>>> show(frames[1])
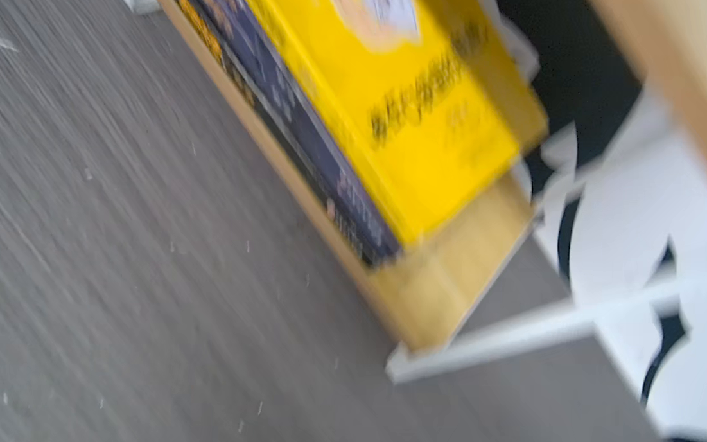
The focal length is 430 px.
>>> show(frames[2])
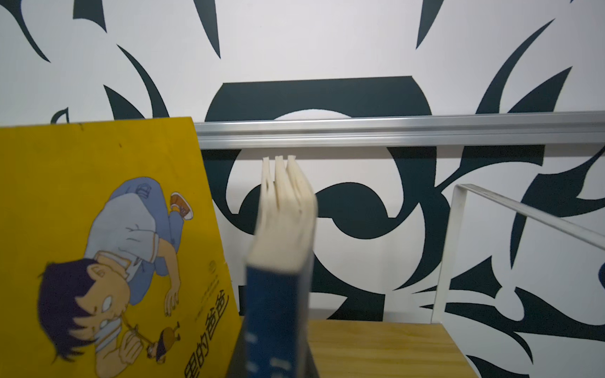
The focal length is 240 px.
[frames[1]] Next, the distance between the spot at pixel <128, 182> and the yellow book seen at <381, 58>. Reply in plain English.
Approximately 0.155 m.

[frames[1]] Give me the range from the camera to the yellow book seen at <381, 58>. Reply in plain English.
About 0.253 m from the camera.

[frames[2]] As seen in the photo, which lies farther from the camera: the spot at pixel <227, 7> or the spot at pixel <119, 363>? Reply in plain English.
The spot at pixel <227, 7> is more distant.

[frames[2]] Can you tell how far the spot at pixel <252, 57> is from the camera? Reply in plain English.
Its depth is about 0.289 m.

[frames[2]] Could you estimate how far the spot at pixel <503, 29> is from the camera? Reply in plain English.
The spot at pixel <503, 29> sits about 0.281 m away.

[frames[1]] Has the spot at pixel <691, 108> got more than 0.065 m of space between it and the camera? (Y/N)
Y

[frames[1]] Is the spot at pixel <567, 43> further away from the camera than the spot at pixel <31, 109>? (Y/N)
Y

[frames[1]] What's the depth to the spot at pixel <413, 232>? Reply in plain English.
It's about 0.226 m away.

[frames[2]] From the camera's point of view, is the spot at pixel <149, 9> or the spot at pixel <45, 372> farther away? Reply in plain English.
The spot at pixel <149, 9> is farther.

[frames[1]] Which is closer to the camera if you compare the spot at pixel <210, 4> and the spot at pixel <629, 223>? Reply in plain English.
Pretty sure it's the spot at pixel <210, 4>.

